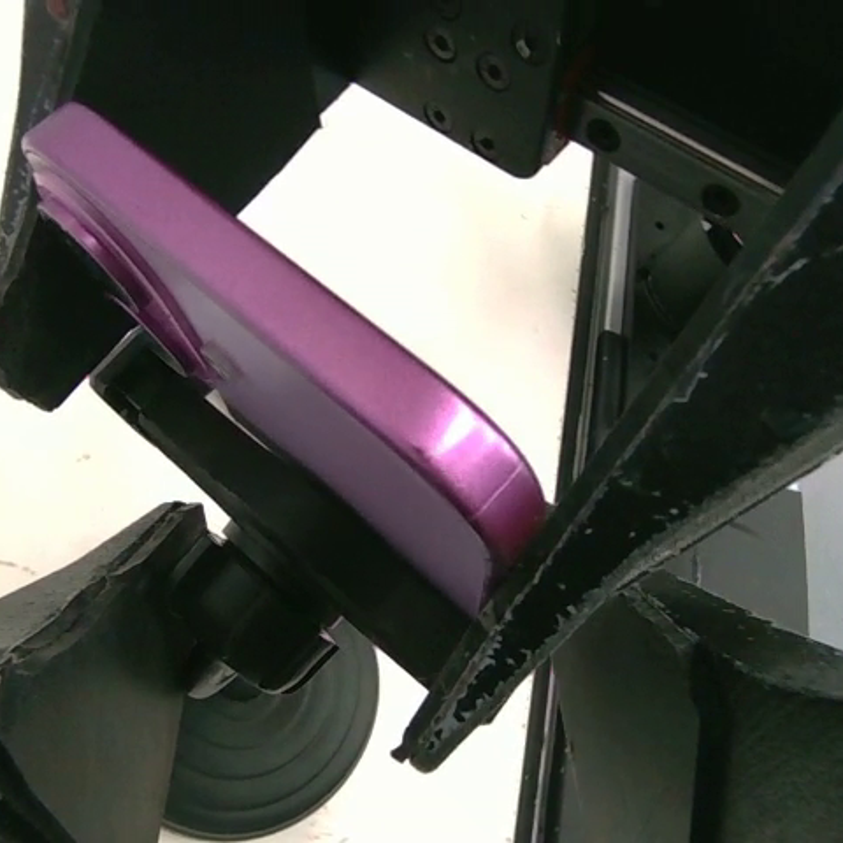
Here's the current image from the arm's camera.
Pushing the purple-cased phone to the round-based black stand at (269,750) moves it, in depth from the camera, farther
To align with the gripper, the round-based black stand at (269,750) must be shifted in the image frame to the right.
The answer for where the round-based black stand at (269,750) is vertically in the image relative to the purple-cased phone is down.
